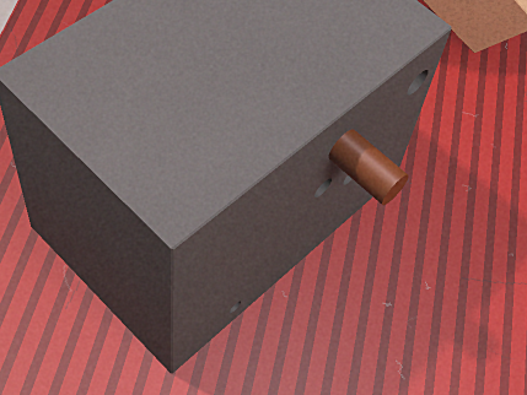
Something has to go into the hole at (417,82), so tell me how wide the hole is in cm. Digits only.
1.0
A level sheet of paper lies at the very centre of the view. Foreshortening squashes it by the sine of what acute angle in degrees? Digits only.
59
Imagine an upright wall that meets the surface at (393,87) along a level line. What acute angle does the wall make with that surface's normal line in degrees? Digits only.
90
